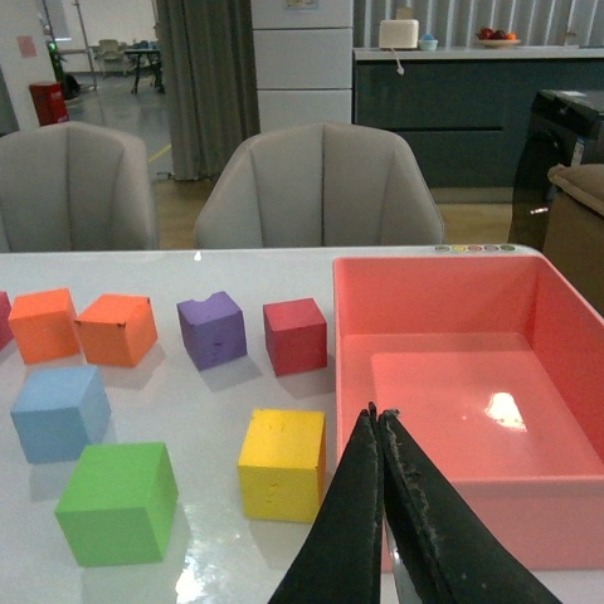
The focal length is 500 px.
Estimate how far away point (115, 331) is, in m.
0.551
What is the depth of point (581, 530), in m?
0.326
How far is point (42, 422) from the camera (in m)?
0.429
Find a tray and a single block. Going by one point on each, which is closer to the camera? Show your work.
Tray: pixel (542, 516), depth ≈ 31.7 cm
Single block: pixel (282, 462), depth ≈ 36.8 cm
Compare the depths: 31.7 < 36.8
Closer to the camera: tray
